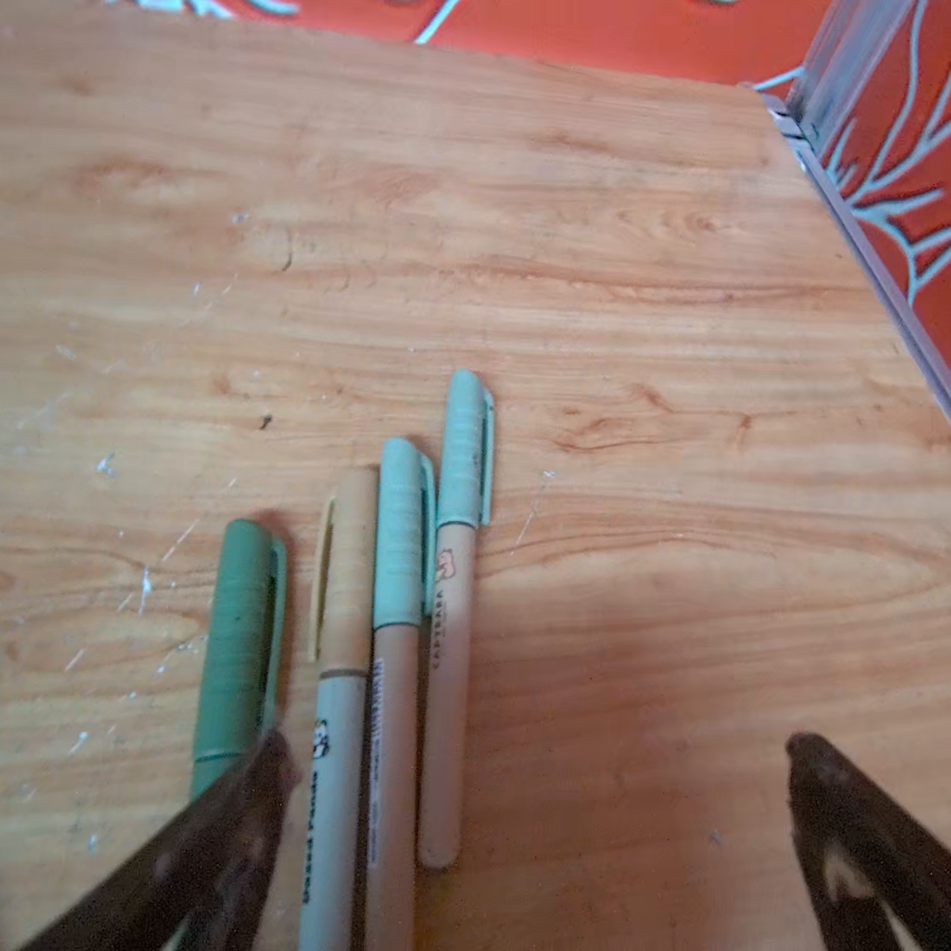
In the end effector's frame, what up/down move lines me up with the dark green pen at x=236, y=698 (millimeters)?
Move the gripper 22 mm down.
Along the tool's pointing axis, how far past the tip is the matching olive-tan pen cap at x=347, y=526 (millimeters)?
Around 73 mm to go.
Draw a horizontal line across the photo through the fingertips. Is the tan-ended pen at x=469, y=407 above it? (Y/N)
Y.
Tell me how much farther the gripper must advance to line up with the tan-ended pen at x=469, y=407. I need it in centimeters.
11.2 cm.
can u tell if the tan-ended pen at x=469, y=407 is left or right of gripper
Left, judging by the image.
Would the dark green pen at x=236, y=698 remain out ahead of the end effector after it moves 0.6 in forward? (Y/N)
Y
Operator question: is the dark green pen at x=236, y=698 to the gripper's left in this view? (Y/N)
Y
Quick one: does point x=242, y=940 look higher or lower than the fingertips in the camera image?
In the camera image, point x=242, y=940 appears lower than the fingertips.
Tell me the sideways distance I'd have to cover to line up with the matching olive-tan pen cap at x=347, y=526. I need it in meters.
Just about 0.056 m to the left.
